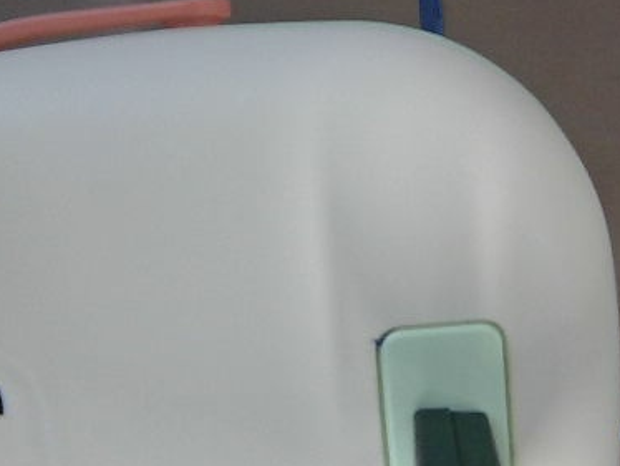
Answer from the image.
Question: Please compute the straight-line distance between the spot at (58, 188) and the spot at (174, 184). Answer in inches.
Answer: 0.9

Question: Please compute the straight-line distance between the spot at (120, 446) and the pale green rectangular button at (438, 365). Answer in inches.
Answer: 2.8

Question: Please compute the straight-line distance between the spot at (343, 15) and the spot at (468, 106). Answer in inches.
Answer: 6.8

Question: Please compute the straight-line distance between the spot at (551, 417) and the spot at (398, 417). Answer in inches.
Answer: 1.3

